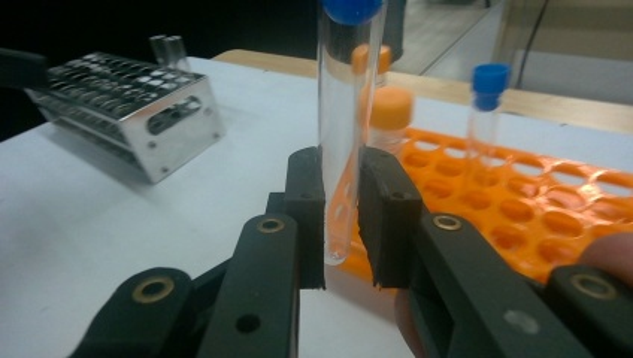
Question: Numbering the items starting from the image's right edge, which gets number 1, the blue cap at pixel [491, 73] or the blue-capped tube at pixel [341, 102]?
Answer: The blue cap.

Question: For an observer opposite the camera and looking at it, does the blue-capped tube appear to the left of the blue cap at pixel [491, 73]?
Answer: No.

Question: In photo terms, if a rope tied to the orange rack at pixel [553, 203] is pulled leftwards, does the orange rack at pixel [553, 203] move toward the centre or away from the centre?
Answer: Toward the centre.

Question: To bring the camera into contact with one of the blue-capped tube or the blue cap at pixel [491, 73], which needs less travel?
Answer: The blue-capped tube.

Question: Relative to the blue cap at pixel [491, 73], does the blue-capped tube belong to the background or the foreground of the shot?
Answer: The foreground.

